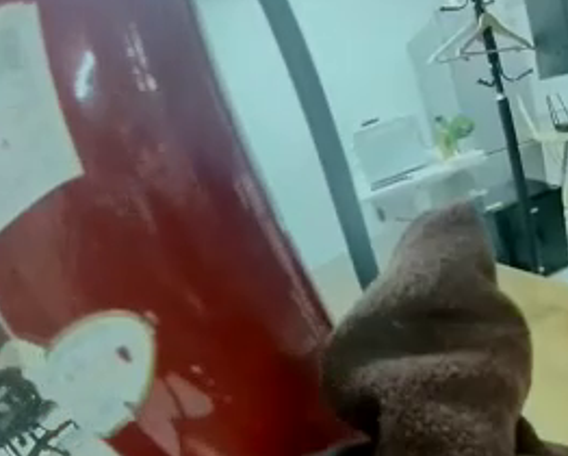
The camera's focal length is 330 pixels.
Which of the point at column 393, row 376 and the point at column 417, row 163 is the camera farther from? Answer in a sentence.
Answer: It's the point at column 417, row 163.
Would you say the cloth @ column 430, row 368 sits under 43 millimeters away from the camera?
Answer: Nope.
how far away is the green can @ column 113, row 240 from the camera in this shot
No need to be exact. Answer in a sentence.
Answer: I can't answer that: there isn't a green can in the photo.
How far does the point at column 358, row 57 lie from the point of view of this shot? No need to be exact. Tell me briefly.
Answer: About 2143 millimeters.
